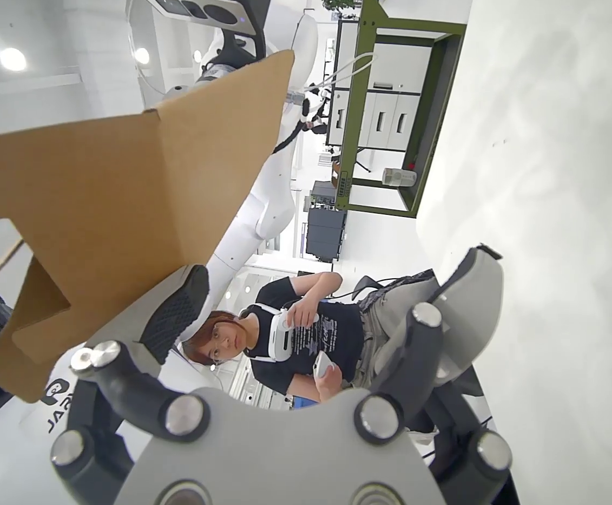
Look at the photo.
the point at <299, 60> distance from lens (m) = 0.264
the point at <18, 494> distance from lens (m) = 0.227
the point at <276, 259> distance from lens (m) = 6.148
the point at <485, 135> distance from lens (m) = 0.359
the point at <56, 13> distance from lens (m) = 2.669
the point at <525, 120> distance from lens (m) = 0.276
